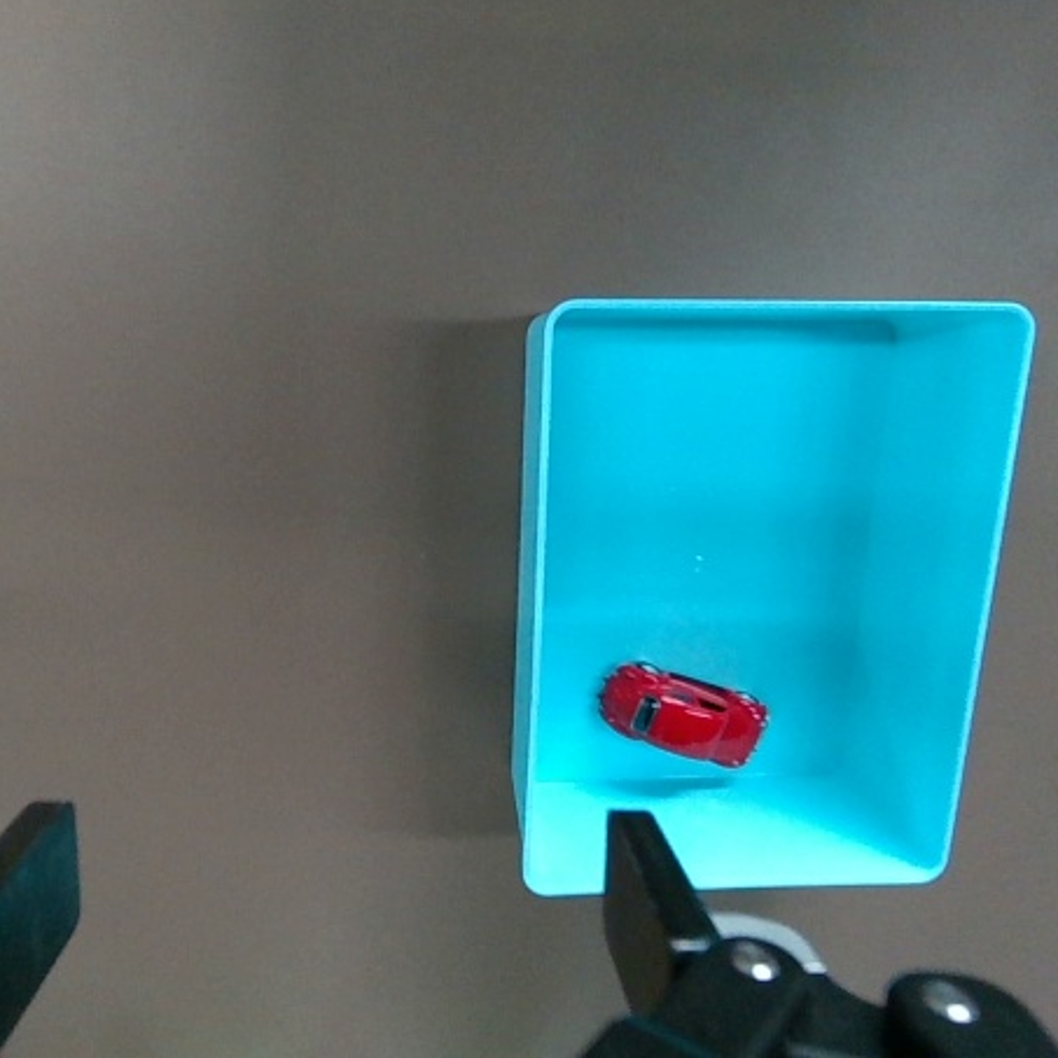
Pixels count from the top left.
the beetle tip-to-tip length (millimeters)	92
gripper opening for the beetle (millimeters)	45
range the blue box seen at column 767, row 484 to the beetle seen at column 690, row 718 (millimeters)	145
